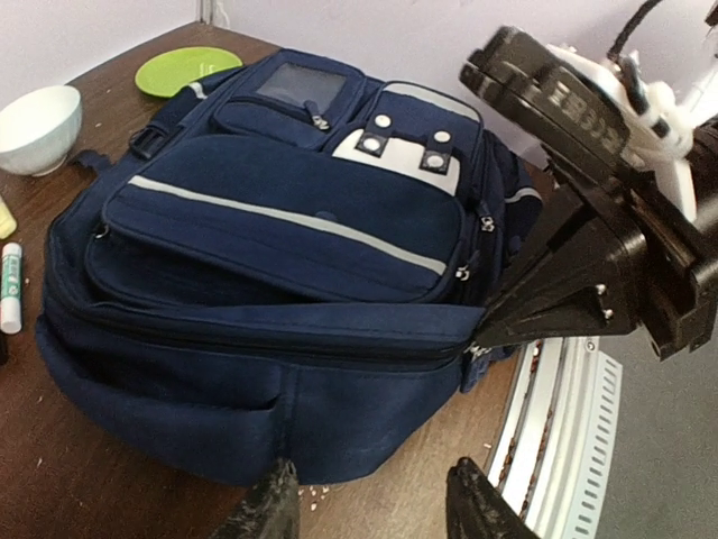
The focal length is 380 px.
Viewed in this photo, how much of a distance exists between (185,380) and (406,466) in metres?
0.17

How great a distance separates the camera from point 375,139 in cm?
33.2

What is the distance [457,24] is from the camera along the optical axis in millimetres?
466

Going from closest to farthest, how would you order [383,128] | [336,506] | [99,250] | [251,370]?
[251,370]
[99,250]
[336,506]
[383,128]

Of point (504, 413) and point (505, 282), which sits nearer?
point (505, 282)

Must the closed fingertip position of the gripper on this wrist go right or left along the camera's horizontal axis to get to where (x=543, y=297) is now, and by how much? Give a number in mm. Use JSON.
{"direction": "right", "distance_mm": 70}

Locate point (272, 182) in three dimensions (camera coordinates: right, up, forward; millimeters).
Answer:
(-63, 64, 234)

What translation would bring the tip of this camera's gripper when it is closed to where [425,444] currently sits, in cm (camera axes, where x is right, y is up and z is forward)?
(4.1, -6.8, 16.9)

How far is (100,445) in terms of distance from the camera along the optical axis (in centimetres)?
20.0

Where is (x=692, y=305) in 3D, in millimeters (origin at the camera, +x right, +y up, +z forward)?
(119, -9, 103)

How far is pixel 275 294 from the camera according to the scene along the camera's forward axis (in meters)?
0.18

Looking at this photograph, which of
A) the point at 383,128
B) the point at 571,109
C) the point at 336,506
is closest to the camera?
the point at 571,109

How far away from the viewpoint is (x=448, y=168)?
328 mm

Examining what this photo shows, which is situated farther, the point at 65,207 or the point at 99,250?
the point at 65,207

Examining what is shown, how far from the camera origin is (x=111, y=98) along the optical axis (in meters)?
0.39

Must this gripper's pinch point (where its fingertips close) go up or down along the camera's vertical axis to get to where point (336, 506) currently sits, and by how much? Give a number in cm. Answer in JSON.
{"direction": "down", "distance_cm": 9.9}

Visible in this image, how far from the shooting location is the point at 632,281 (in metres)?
0.12

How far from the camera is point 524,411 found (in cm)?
29.4

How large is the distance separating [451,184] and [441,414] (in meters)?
0.19

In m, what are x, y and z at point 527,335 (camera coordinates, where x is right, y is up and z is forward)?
(0.075, -0.026, 0.167)

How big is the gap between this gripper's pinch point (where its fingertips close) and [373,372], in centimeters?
6.4

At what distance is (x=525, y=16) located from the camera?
411 millimetres

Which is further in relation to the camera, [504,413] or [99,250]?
[504,413]

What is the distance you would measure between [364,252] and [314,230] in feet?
0.10

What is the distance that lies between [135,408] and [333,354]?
0.353ft

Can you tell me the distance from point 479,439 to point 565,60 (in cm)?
26.8

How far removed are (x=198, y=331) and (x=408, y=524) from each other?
19.6 cm
